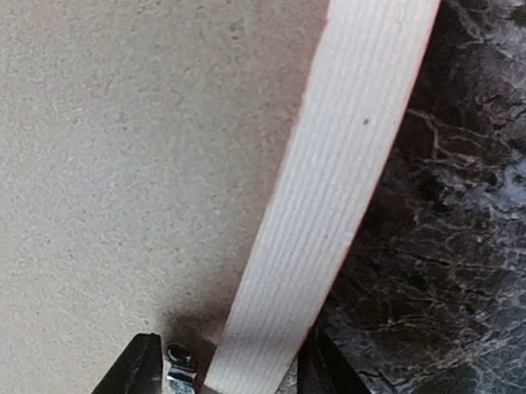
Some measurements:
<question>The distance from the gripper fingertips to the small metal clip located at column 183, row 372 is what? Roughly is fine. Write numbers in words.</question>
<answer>two centimetres</answer>
